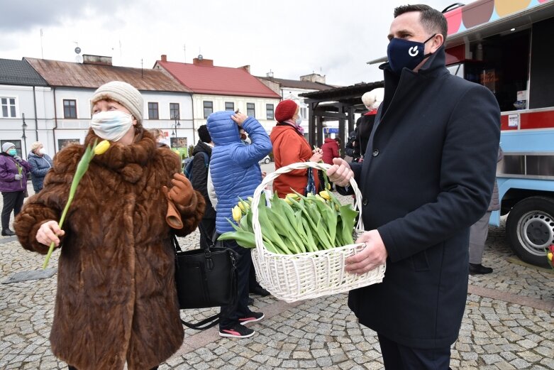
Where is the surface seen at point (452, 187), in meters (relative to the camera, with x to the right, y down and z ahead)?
(0.64, 0.01, 1.43)

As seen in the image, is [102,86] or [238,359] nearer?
[102,86]

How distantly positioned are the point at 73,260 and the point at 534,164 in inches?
198

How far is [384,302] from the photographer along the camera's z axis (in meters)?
1.67

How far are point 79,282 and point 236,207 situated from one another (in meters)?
0.82

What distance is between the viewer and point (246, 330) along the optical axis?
3.53m

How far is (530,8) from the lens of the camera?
4.34 m

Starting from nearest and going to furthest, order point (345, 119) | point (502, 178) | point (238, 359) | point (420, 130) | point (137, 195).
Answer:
1. point (420, 130)
2. point (137, 195)
3. point (238, 359)
4. point (502, 178)
5. point (345, 119)

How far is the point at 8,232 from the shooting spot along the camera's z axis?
26.7 ft

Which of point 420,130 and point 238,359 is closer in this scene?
point 420,130

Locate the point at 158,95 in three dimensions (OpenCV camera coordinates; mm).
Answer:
(-11089, -8367, 37094)

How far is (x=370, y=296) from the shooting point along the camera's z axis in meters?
1.74

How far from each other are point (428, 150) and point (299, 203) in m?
0.64

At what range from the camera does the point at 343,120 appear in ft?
52.3

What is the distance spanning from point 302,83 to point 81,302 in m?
50.2

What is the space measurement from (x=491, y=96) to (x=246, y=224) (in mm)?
1151

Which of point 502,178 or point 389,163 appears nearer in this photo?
point 389,163

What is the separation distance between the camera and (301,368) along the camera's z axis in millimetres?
2918

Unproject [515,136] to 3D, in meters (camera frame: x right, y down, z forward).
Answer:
(3.00, -0.61, 4.99)

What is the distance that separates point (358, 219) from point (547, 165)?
3.96m

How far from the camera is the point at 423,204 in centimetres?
155

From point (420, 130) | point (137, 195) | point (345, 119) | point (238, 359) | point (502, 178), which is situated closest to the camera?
point (420, 130)

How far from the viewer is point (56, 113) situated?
106 feet
